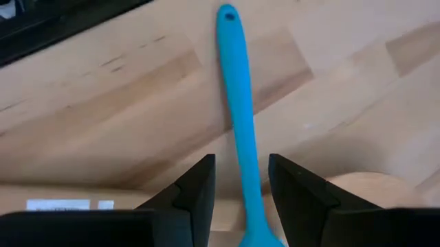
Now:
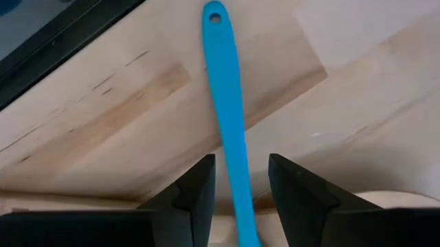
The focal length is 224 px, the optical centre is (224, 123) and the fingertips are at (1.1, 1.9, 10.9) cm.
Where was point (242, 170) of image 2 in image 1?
[251, 156]
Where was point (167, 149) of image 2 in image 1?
[174, 133]
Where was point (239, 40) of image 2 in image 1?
[246, 40]
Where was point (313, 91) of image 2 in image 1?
[302, 89]
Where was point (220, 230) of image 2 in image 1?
[226, 216]
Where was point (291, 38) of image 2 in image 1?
[286, 43]
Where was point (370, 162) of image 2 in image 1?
[347, 151]
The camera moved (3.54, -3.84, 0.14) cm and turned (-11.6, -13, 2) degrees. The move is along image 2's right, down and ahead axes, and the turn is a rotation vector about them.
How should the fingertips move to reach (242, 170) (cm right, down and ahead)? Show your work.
Same point in image 1: (251, 156)
Lens distortion: small
With the camera's turn undone = (251, 156) rotated by (11.6, 13, -2) degrees = (305, 109)
Parallax in x = 305 - 242 = 63 px
Pixels from centre = 305 - 224 = 81 px
Depth = (focal length * move right - pixels from centre * move ahead) / parallax = (224 * 3.54 - 81 * 0.14) / 63 = (792.96 - 11.34) / 63 = 781.62 / 63 = 12.4 cm
Right of the camera = (x - centre x) * depth / focal length = (242 - 224) * 12.4 / 224 = 1.0 cm
Down from the camera = (y - centre y) * depth / focal length = (170 - 123) * 12.4 / 224 = 2.6 cm
From the fingertips = (right, down, depth) - fingertips = (1.0, 2.6, 12.4) - (1.1, 1.9, 10.9) = (-0.1, 0.7, 1.5) cm
Between the fingers? maybe
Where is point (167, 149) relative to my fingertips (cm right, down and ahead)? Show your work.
Same point in image 1: (174, 133)
Lens distortion: small
With the camera's turn undone = (174, 133) rotated by (11.6, 13, -2) degrees = (225, 88)
Parallax in y = 88 - 149 = -61 px
Pixels from centre = 88 - 123 = -35 px
Depth = (focal length * move down - pixels from centre * move ahead) / parallax = (224 * (-3.84) - (-35) * 0.14) / (-61) = (-860.16 - (-4.9)) / (-61) = -855.26 / (-61) = 14.0 cm
Right of the camera = (x - centre x) * depth / focal length = (167 - 224) * 14.0 / 224 = -3.6 cm
Down from the camera = (y - centre y) * depth / focal length = (149 - 123) * 14.0 / 224 = 1.6 cm
From the fingertips = (right, down, depth) - fingertips = (-3.6, 1.6, 14.0) - (1.1, 1.9, 10.9) = (-4.7, -0.3, 3.1) cm
Between the fingers? no
